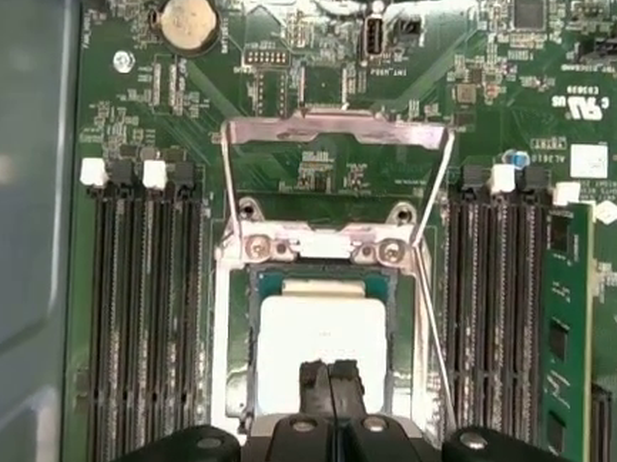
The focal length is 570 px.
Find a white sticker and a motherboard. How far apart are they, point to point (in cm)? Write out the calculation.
White sticker: pixel (586, 157), depth ≈ 20.2 cm
Motherboard: pixel (465, 187), depth ≈ 18.5 cm
Difference across the image ≈ 5.0 cm
Depth difference = 20.2 - 18.5 = 1.7 cm
Straight-line distance = √(difference across the image² + depth difference²) = √(5.0² + 1.7²) = 5.3 cm
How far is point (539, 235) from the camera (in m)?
0.195
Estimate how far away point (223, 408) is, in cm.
19.7
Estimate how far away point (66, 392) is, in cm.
19.8
